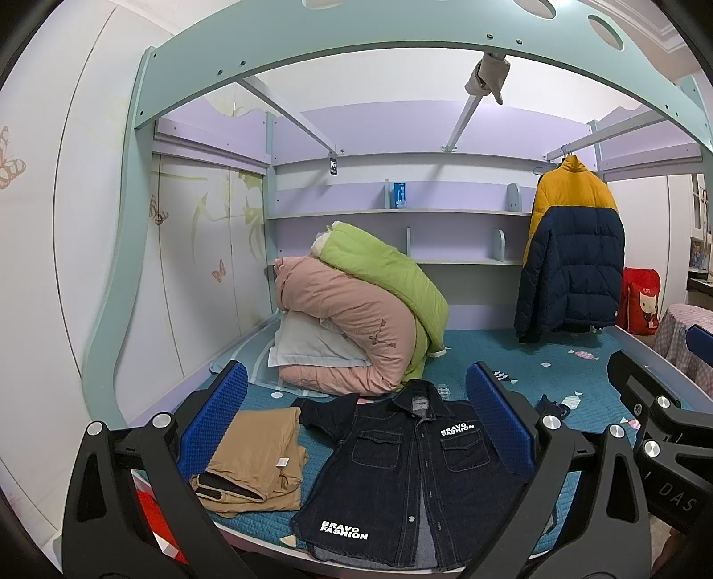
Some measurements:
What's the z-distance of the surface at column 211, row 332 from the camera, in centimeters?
96.3 centimeters or so.
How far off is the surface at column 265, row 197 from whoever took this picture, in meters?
1.335 meters, roughly.
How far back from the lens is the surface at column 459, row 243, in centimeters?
124.2 centimeters from the camera.
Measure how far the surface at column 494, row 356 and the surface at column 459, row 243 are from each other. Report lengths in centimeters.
I get 55.5 centimeters.
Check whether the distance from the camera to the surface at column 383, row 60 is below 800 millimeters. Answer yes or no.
No
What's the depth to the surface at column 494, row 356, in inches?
Roughly 41.0 inches from the viewpoint.
